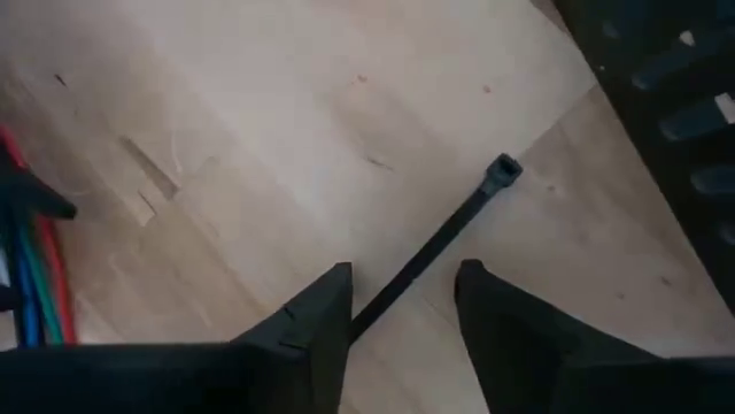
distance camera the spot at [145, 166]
Around 0.108 metres.
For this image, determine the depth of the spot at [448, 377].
I'd say 0.097 metres.
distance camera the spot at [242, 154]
Looks like 0.103 metres.
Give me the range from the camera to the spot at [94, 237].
Roughly 0.110 metres.
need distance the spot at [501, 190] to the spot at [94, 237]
~0.118 metres
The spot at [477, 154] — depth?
Estimated at 0.094 metres.
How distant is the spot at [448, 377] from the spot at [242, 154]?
approx 0.082 metres
